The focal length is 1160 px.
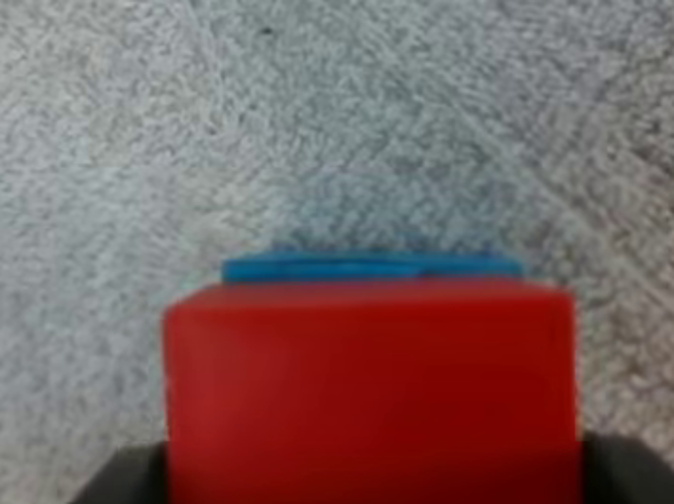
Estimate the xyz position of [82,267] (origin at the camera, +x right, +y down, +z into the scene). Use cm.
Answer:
(-4.4, 0.3, 19.8)

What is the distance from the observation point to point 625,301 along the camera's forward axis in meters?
0.181

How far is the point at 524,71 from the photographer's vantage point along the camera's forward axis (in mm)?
183

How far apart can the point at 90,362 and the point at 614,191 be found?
0.301 ft

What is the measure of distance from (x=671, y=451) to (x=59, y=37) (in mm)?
121

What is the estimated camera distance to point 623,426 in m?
0.181

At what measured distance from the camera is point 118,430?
0.199 m

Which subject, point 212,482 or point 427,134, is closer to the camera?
point 212,482

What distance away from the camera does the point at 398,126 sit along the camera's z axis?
0.614ft

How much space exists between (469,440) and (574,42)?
8.7 centimetres

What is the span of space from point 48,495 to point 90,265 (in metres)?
0.041

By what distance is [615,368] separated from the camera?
0.594ft

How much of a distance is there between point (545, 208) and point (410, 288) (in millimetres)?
55

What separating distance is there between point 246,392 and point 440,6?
0.300 ft

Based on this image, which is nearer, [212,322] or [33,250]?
[212,322]

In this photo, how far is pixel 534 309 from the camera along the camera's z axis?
11.6 cm

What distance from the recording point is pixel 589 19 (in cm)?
18.1

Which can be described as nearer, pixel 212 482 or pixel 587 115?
pixel 212 482

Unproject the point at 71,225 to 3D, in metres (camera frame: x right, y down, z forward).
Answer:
(-0.046, -0.005, 0.198)

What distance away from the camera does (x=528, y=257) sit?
0.183 meters

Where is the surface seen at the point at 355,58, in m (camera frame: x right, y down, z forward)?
(0.003, -0.031, 0.188)
